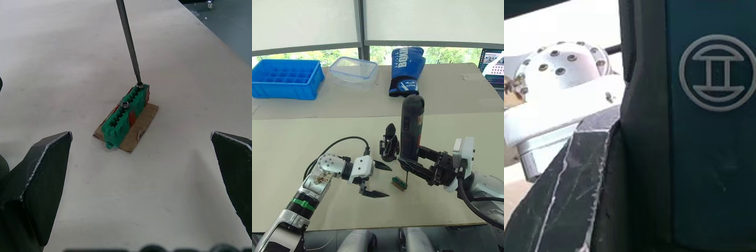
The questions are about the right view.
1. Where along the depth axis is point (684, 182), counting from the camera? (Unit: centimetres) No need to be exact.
It's about 7 cm away.
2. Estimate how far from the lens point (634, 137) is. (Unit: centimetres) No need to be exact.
About 8 cm from the camera.
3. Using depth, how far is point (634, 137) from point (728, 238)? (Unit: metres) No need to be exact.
Just about 0.02 m.
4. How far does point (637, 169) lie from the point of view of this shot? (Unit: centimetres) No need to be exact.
8 cm.
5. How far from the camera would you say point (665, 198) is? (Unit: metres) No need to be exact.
Approximately 0.08 m.
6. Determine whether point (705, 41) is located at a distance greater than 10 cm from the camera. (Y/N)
N
